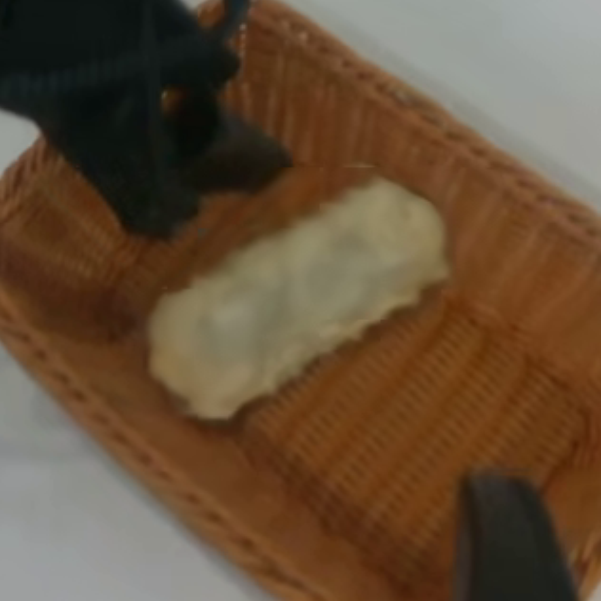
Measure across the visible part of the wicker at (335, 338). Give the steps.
True span ≈ 20.5 cm
Edge pixels: (195, 528), (482, 141)
Span in pixels = √((482 - 195)² + (528 - 141)²) = 482 px
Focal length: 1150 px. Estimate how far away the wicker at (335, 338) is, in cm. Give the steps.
Depth = focal length × true span / span in pixels = 1150 × 20.5 / 482 = 48.9 cm
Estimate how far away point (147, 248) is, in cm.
57.0
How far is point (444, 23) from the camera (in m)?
0.628
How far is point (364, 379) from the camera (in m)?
0.533
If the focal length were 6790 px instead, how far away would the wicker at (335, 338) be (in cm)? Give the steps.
Depth = focal length × true span / span in pixels = 6790 × 20.5 / 482 = 288.8 cm
